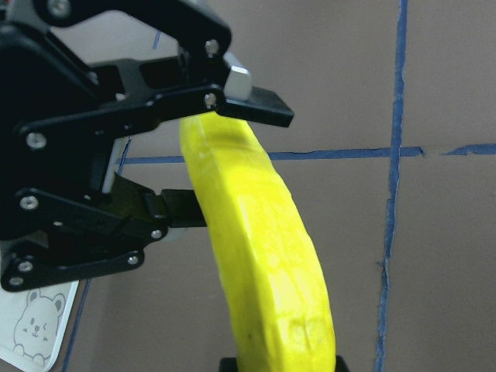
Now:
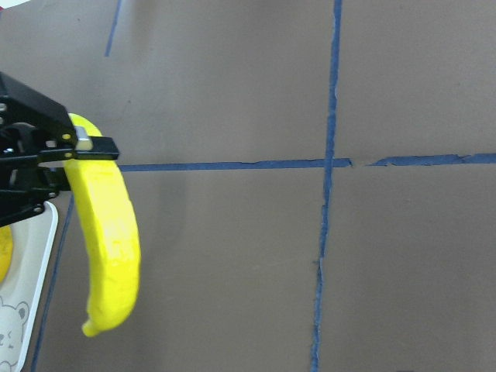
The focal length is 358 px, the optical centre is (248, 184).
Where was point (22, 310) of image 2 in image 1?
[59, 302]
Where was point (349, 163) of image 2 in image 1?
[421, 152]
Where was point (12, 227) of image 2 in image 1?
hidden
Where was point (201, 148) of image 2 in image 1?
hidden
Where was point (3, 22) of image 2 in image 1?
hidden
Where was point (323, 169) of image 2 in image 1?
[389, 159]
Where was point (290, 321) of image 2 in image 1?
[348, 329]
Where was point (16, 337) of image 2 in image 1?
[51, 330]
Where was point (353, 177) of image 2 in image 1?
[424, 168]
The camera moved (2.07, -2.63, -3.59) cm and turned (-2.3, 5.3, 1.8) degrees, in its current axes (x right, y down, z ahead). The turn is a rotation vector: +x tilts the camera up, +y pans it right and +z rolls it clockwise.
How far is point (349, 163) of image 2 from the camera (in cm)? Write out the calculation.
Same point in image 1: (421, 152)
Lens distortion: small
Without the rotation = (421, 152) rotated by (2.3, -5.3, -1.8) degrees = (381, 134)
Disparity in x = 381 − 349 = 32 px
Pixels from centre = 381 − 248 = 133 px
Depth = (focal length × move right − pixels from centre × move ahead) / disparity = (358 × 2.07 − 133 × (-3.59)) / 32 = (741.06 − (-477.47)) / 32 = 1218.53 / 32 = 38.1 cm
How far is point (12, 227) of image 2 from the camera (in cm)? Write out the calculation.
Same point in image 1: hidden, so can't triangulate
Estimated depth ≈ 60.5 cm
